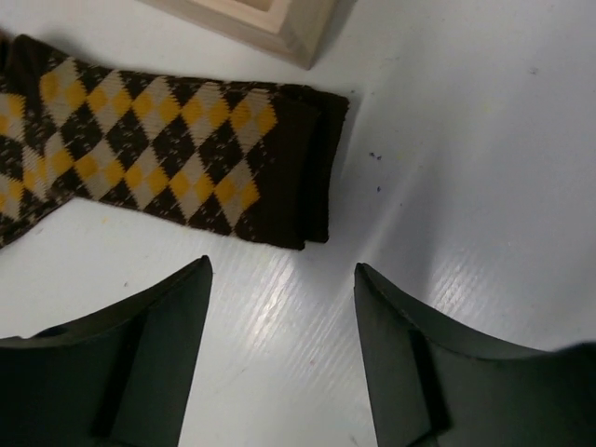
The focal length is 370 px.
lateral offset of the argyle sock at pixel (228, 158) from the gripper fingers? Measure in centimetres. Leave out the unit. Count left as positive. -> 3.0
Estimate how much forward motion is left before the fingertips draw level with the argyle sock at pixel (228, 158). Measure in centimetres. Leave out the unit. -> 6.4
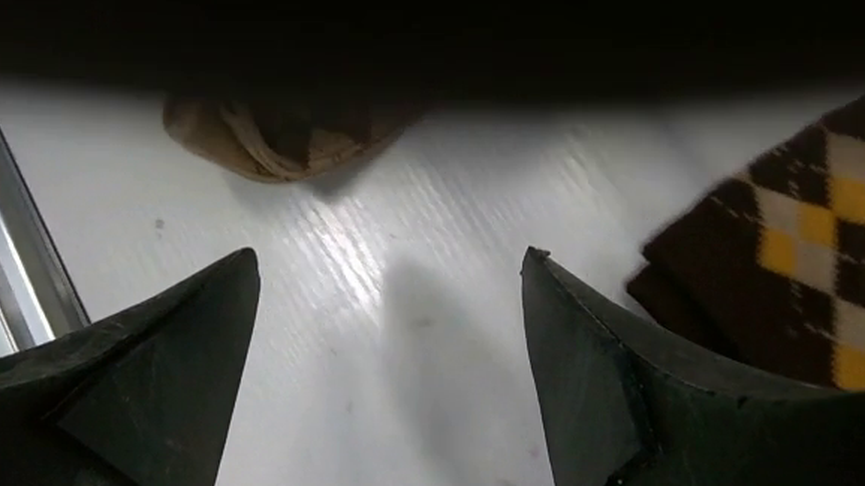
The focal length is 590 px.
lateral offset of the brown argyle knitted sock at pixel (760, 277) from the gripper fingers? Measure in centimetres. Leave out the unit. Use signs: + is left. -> -10.9
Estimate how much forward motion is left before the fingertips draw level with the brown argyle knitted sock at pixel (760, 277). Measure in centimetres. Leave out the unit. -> 1.1
